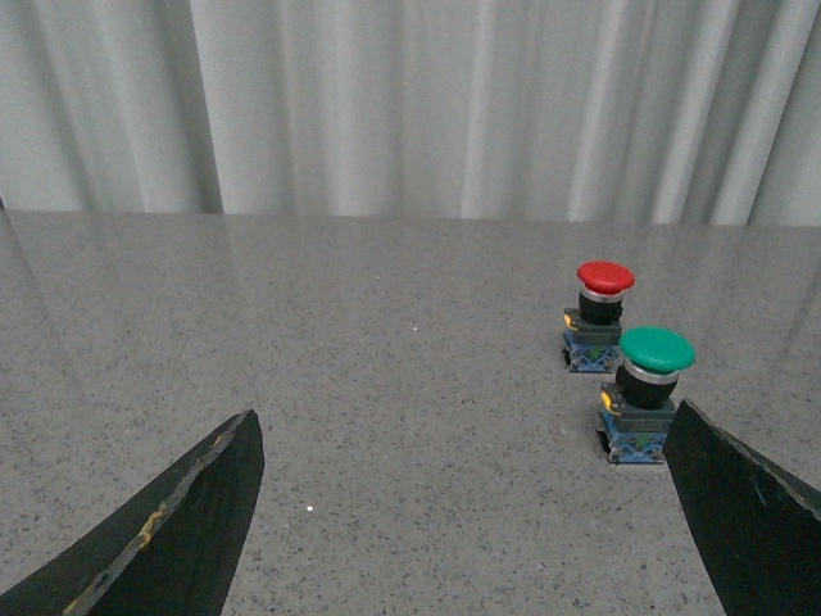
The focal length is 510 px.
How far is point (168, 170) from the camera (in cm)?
66.5
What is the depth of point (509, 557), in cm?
24.3
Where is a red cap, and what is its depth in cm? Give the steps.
Position in the image: (603, 276)
Opposite edges: (579, 277), (634, 277)
Size in the image = 634 - 579 = 55 px
Real size ≈ 3.6 cm
Distance from the camera = focal length × real size / size in the image = 510 × 3.6 / 55 = 33.4 cm
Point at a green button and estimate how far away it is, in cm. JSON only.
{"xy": [657, 349], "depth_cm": 26.6}
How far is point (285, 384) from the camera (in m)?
0.362
